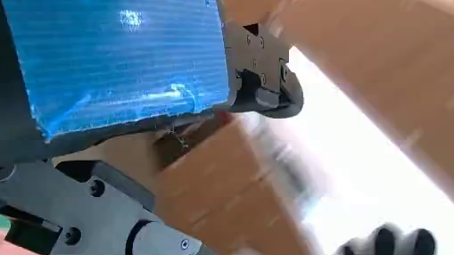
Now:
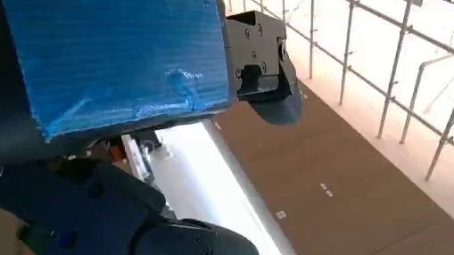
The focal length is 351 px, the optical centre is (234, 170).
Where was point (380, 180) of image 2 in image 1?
out of view
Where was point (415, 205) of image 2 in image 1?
out of view
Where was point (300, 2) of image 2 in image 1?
out of view
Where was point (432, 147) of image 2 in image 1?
out of view
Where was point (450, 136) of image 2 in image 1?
out of view
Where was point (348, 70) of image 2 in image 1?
out of view
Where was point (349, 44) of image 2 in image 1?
out of view
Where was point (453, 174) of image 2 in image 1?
out of view
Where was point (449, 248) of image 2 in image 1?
out of view
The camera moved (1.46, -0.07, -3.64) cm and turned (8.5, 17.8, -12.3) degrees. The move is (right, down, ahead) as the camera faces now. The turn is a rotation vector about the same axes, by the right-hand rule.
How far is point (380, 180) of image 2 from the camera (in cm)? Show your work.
In image 1: out of view, so can't triangulate
Estimated depth ≈ 220.9 cm
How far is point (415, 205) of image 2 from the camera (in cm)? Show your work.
In image 1: out of view, so can't triangulate
Estimated depth ≈ 204.8 cm
